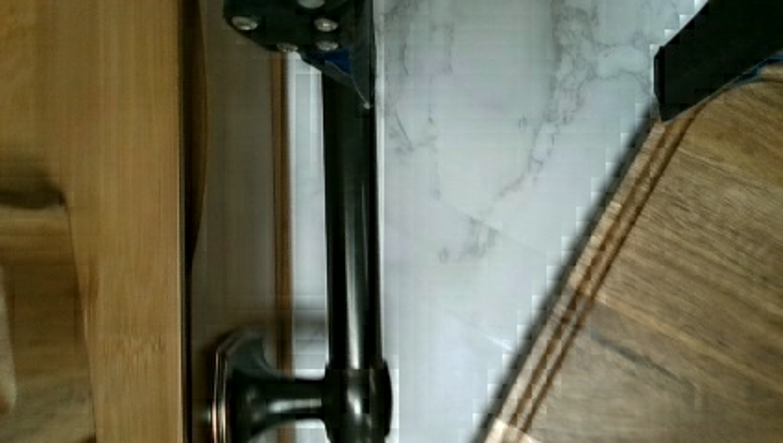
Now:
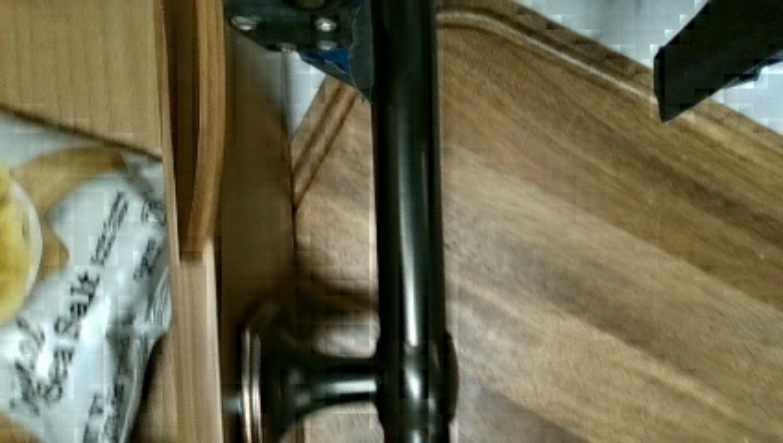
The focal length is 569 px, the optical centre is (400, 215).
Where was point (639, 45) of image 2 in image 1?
out of view
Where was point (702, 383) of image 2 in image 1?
out of view
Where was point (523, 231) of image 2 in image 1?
out of view
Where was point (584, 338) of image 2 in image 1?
out of view
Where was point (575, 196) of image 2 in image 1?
out of view
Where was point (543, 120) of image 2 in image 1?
out of view
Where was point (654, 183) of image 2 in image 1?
out of view
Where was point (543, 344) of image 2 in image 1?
out of view
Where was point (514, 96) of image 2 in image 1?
out of view
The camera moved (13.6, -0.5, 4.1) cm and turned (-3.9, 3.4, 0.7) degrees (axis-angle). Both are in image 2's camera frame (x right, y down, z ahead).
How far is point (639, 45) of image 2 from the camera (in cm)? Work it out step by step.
In image 1: out of view, so can't triangulate
Depth ≈ 23.0 cm
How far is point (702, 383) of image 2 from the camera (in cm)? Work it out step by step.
In image 1: out of view, so can't triangulate
Depth ≈ 23.6 cm
